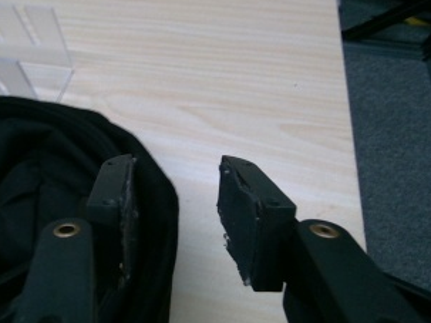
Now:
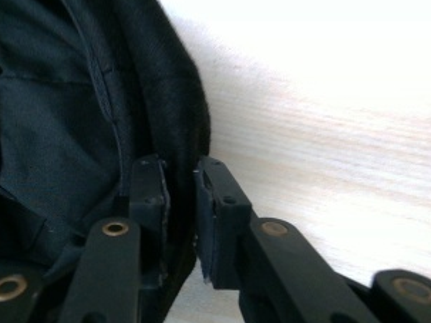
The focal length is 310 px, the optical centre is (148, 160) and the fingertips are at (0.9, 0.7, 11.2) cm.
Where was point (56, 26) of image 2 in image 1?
[87, 163]
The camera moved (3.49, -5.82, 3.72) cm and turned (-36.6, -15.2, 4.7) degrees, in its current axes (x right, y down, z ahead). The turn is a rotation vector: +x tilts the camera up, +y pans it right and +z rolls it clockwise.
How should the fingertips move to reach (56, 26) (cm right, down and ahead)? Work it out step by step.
Same point in image 1: (87, 163)
Lens distortion: small
Without the rotation = (87, 163) rotated by (36.6, 15.2, -4.7) degrees = (160, -61)
Disparity in x = 160 - 56 = 104 px
Pixels from centre = 160 - 148 = 12 px
Depth = (focal length * move right - pixels from centre * move ahead) / disparity = (310 * 3.49 - 12 * 3.72) / 104 = (1081.9 - 44.64) / 104 = 1037.26 / 104 = 10.0 cm
Right of the camera = (x - centre x) * depth / focal length = (56 - 148) * 10.0 / 310 = -3.0 cm
Down from the camera = (y - centre y) * depth / focal length = (26 - 160) * 10.0 / 310 = -4.3 cm
Offset = (right, down, depth) - fingertips = (-3.0, -4.3, 10.0) - (0.9, 0.7, 11.2) = (-3.9, -5.0, -1.2) cm
Would closing now pinch that exact spot? no
